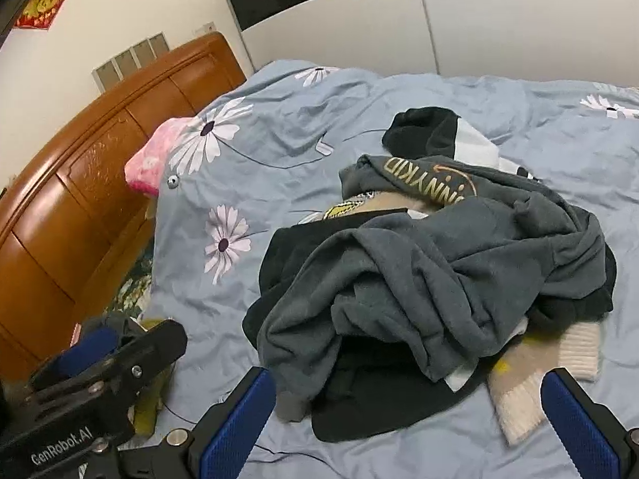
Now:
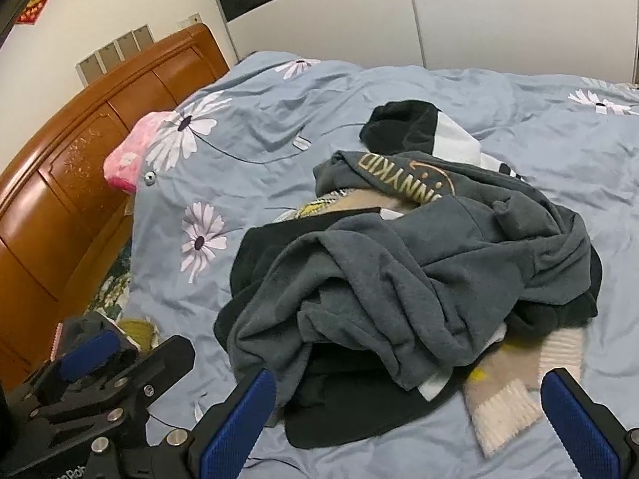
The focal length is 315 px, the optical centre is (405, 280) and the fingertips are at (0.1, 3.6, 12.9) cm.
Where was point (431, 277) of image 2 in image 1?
[458, 272]
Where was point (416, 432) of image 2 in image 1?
[442, 423]
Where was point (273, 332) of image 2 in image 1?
[305, 326]
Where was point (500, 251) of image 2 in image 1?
[522, 247]
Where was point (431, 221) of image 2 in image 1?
[456, 220]
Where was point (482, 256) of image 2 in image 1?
[506, 253]
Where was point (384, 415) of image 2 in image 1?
[410, 408]
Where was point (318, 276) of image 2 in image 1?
[353, 271]
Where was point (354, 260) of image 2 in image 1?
[387, 255]
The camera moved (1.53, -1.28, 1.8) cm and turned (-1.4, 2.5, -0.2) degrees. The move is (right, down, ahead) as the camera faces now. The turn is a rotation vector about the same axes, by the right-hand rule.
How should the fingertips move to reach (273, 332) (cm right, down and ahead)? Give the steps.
Match in image 1: (305, 326)
Lens distortion: too large to triangulate
Depth ≈ 33.4 cm
Right of the camera ≈ -15.1 cm
Down from the camera ≈ 5.9 cm
From the fingertips = (right, down, depth) - fingertips = (-15.1, 5.9, 33.4) - (0.1, 3.6, 12.9) = (-15.2, 2.3, 20.5) cm
Between the fingers? no
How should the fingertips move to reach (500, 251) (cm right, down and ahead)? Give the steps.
Match in image 1: (522, 247)
Lens distortion: small
Without the rotation = (522, 247) rotated by (1.4, -2.5, 0.2) degrees = (507, 240)
Shift in y = 240 - 251 = -11 px
Pixels from centre = 240 - 280 = -40 px
Depth = (focal length × move down - pixels from centre × move ahead) / shift = (315 × (-1.28) - (-40) × 1.8) / (-11) = (-403.2 - (-72)) / (-11) = -331.2 / (-11) = 30.1 cm
Right of the camera ≈ 9.4 cm
Down from the camera ≈ -2.9 cm
From the fingertips = (right, down, depth) - fingertips = (9.4, -2.9, 30.1) - (0.1, 3.6, 12.9) = (9.3, -6.5, 17.2) cm
Between the fingers? no
